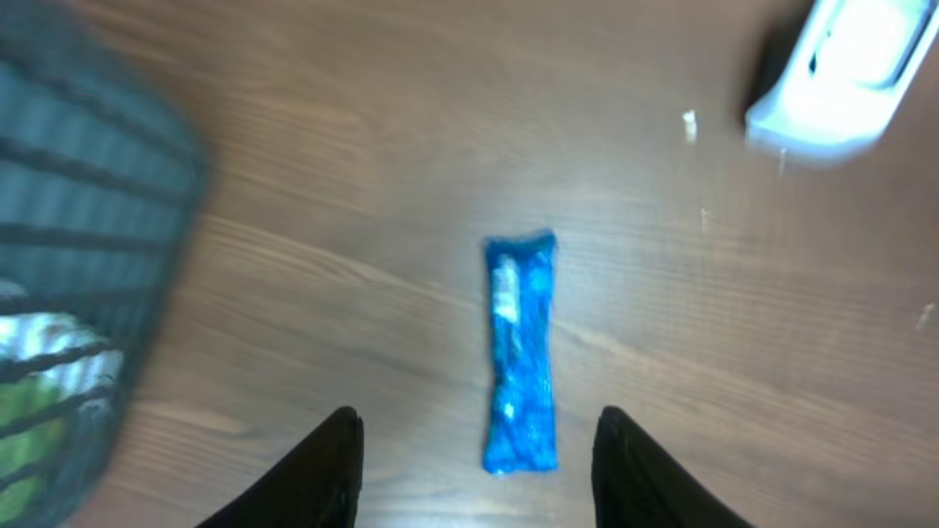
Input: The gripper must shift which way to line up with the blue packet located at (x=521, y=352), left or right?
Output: right
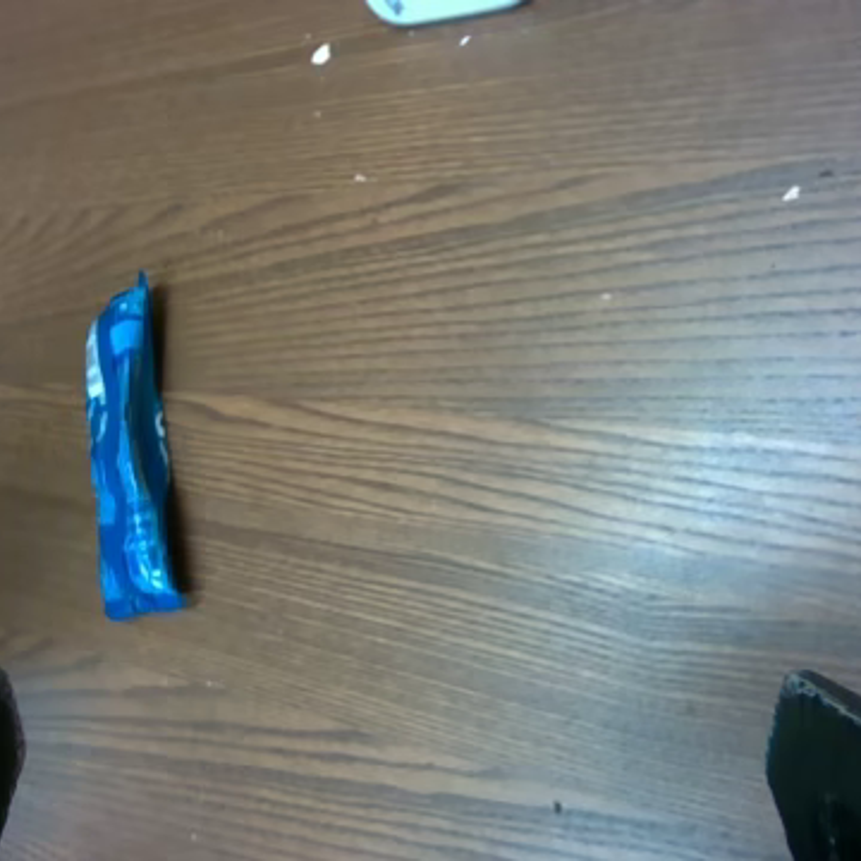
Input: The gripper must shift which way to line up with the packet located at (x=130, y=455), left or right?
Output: left
